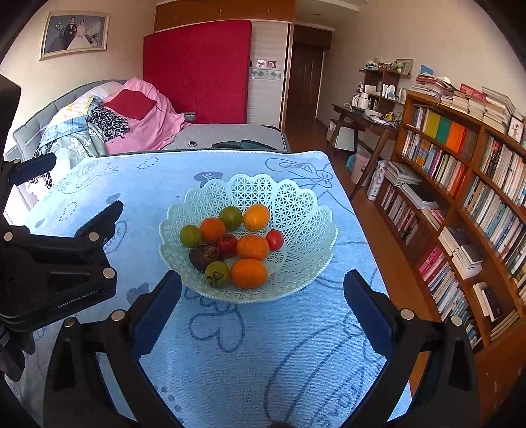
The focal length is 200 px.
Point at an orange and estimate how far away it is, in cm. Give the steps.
Position in the image: (247, 272)
Edge pixels: (230, 274), (267, 274)
Span in the image = 267 - 230 = 37 px
Actual span ≈ 4.0 cm
Depth = focal length × actual span / span in the image = 200 × 4.0 / 37 = 21.6 cm
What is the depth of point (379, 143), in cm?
139.9
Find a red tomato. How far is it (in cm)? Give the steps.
Position in the image: (274, 238)
Edge pixels: (271, 229), (279, 249)
Span in the image = √((279 - 271)² + (249 - 229)²) = 22 px
Actual span ≈ 2.7 cm
Depth = focal length × actual span / span in the image = 200 × 2.7 / 22 = 24.5 cm
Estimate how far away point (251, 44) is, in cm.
234.4
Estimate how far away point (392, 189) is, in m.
1.499
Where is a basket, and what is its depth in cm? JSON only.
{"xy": [305, 225], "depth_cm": 27.9}
